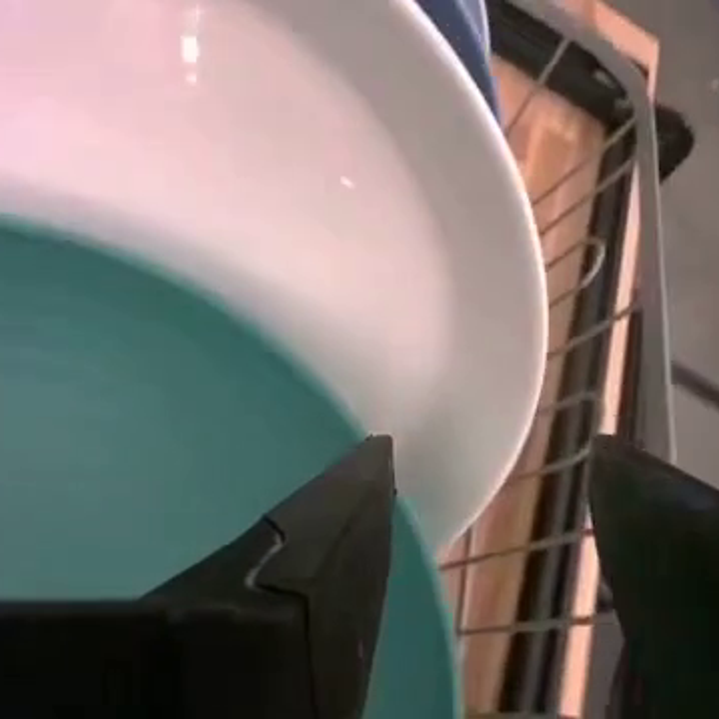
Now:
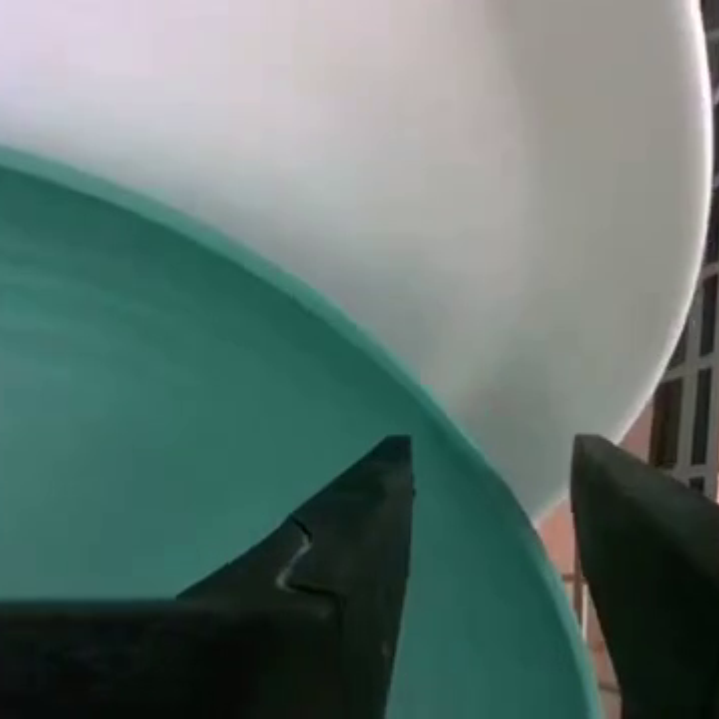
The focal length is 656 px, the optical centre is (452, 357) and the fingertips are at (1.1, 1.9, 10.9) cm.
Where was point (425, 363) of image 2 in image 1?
[369, 412]
